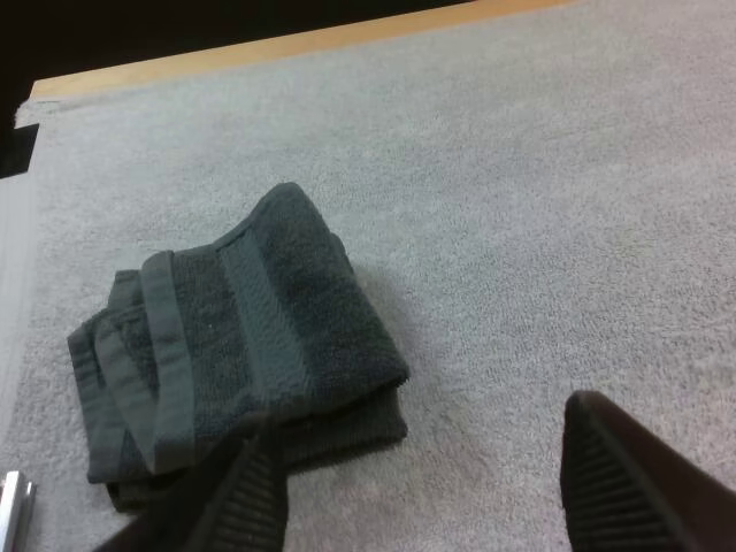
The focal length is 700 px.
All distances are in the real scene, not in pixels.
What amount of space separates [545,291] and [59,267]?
30.9 cm

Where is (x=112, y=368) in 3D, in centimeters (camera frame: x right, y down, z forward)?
(-13.9, 4.1, 36.4)

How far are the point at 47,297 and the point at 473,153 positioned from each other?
29.9 cm

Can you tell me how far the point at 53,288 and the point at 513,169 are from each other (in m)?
0.312

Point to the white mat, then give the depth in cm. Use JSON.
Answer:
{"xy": [518, 207], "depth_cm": 45.8}

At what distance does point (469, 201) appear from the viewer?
18.39 inches

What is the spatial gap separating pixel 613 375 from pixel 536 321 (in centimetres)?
5.1

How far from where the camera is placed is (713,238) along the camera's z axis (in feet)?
1.385

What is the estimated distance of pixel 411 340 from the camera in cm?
38.9

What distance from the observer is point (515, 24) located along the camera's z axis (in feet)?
2.054

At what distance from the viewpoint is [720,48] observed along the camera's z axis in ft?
1.861

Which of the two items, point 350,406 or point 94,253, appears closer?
point 350,406

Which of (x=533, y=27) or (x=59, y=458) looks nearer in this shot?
(x=59, y=458)

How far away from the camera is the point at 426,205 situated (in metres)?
0.468

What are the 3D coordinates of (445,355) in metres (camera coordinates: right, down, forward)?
(0.035, 0.037, 0.379)

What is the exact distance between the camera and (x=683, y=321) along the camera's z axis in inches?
15.00

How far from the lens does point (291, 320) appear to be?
347 mm

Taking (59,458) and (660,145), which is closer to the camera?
(59,458)
